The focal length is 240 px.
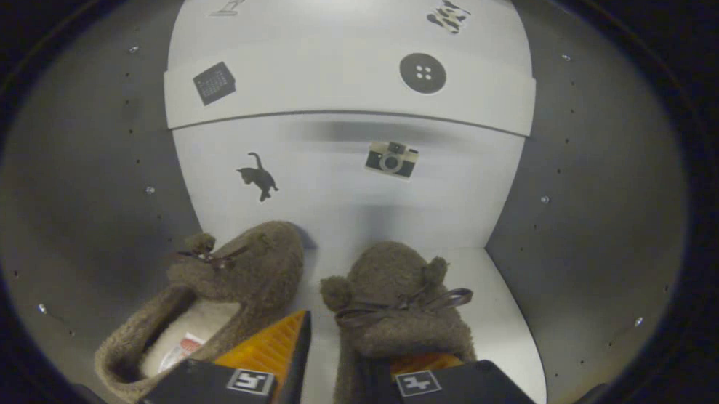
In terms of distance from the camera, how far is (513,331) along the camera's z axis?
0.523 ft

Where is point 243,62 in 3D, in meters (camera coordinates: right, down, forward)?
(-0.092, -0.140, 0.151)

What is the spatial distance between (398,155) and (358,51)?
0.371 feet

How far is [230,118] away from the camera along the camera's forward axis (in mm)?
177

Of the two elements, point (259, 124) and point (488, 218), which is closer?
point (259, 124)

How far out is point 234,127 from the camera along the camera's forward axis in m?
0.18

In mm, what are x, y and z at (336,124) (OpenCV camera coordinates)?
(-18, -76, 193)

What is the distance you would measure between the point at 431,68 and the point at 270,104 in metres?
0.14

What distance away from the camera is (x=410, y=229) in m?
0.26

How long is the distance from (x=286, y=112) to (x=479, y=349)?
28.6cm

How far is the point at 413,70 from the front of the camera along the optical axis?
0.17m

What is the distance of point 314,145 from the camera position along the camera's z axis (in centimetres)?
20.2

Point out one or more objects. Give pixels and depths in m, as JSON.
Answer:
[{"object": "back wall", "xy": [339, 189], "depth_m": 0.228}, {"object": "white shelf", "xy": [346, 95], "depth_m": 0.177}]

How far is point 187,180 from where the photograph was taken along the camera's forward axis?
8.00 inches

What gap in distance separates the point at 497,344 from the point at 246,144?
310 millimetres

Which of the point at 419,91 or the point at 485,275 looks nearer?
the point at 419,91

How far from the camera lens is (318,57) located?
0.16 m

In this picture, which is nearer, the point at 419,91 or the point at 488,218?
the point at 419,91
